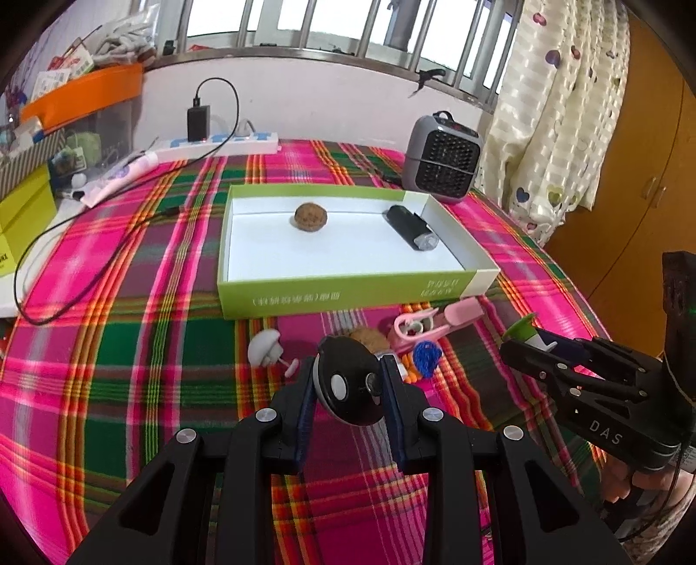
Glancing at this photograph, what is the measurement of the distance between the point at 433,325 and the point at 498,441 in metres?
0.134

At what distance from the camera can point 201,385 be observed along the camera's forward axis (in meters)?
0.139

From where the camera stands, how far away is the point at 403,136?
0.607 m

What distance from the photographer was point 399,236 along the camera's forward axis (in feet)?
0.953

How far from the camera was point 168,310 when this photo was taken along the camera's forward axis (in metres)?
0.167

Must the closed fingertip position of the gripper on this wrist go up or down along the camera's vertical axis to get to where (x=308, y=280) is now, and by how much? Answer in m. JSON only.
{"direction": "up", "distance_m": 0.044}

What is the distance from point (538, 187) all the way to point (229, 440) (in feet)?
3.048

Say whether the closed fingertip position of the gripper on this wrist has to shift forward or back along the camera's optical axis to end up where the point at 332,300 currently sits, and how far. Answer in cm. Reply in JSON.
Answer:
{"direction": "forward", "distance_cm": 5.7}

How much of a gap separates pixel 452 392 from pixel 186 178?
1.354ft

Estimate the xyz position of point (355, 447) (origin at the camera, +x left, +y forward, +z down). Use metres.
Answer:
(-0.004, 0.134, 0.085)

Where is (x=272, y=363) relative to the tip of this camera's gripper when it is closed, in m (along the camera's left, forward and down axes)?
(0.044, 0.019, 0.005)

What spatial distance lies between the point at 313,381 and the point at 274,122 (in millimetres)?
614

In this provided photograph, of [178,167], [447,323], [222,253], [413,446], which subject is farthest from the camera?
[178,167]

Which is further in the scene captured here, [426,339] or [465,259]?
[465,259]

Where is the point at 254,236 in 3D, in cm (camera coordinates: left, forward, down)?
(8.9, 24.0, -5.6)

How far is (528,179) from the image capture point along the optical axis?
62.3 cm

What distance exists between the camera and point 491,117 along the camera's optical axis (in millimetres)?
572

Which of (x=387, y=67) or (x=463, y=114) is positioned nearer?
(x=387, y=67)

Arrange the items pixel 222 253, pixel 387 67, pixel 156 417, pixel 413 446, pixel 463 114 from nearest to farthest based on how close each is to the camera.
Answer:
1. pixel 413 446
2. pixel 156 417
3. pixel 222 253
4. pixel 387 67
5. pixel 463 114

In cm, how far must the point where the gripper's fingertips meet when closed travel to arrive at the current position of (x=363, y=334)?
3.3

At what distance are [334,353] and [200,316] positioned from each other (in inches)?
4.73

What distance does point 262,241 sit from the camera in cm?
23.8

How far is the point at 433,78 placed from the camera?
502 mm

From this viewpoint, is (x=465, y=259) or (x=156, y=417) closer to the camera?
(x=156, y=417)

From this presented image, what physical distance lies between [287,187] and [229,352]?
180mm

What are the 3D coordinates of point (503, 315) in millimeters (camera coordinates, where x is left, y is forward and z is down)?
(-156, 237, 21)

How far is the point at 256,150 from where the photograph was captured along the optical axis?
0.401 m
